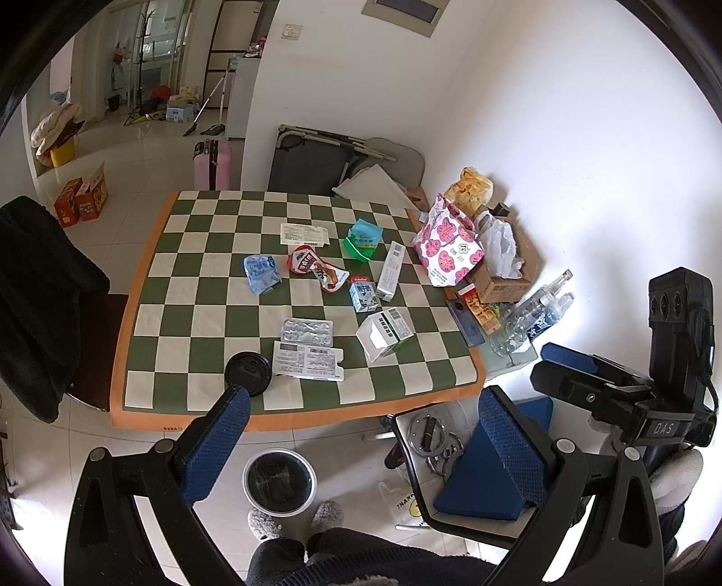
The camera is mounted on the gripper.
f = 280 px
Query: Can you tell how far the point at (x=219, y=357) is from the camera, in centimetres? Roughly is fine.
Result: 49 centimetres
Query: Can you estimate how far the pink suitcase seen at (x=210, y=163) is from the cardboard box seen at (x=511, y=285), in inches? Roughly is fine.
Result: 64 inches
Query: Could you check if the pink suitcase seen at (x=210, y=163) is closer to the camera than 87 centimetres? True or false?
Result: false
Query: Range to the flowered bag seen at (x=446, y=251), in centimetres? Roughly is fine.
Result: 76 centimetres
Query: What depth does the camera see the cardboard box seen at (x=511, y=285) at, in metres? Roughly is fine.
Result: 0.73 metres
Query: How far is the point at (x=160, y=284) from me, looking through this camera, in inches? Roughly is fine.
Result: 20 inches
